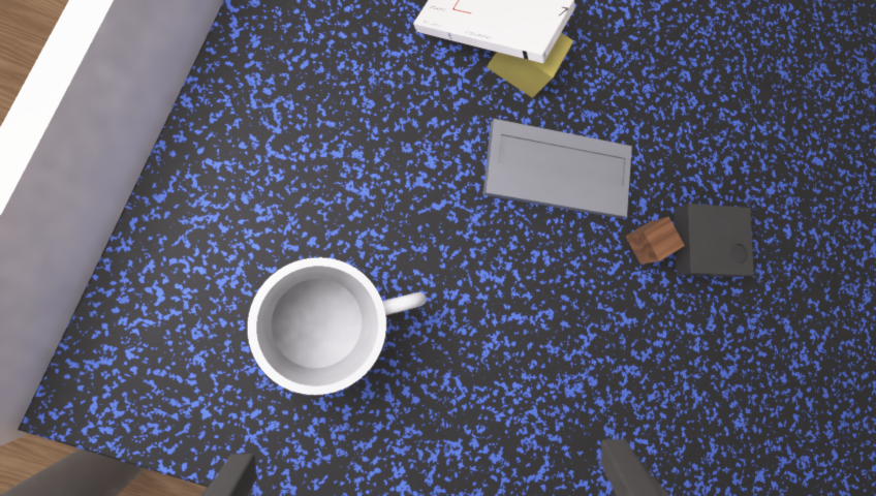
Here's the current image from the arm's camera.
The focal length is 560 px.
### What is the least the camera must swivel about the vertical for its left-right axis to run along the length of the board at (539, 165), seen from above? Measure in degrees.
7

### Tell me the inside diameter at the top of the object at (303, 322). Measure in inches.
3.1

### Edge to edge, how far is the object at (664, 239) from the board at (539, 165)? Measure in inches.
0.7

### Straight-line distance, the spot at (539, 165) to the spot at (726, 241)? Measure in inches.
7.8

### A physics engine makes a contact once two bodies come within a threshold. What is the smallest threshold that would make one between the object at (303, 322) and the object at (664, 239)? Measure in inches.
8.8

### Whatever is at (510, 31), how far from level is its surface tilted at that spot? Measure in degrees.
33

